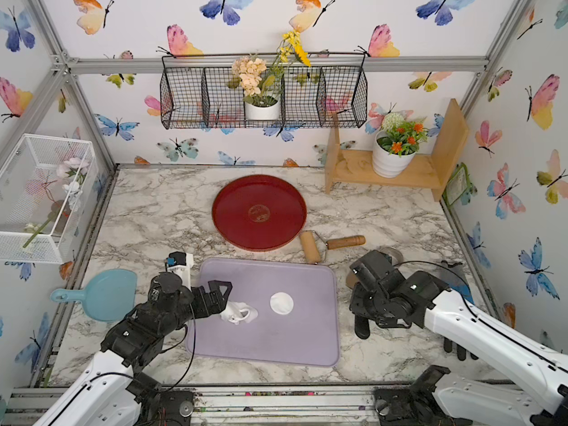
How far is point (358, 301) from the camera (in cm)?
73.3
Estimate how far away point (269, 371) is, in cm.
80.6
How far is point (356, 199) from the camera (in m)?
1.14
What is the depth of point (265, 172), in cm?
122.4
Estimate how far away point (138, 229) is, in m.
1.06
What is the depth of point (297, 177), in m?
1.21
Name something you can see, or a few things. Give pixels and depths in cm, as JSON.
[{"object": "pink artificial flower stem", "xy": [76, 166], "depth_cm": 77.2}, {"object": "white ribbed flower pot", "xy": [386, 165], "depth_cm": 105.9}, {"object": "wooden shelf", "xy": [355, 168], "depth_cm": 113.0}, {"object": "teal plastic scoop", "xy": [106, 295], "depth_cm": 92.1}, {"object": "red round tray", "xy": [257, 212], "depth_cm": 110.5}]
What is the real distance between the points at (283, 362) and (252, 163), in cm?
68.7
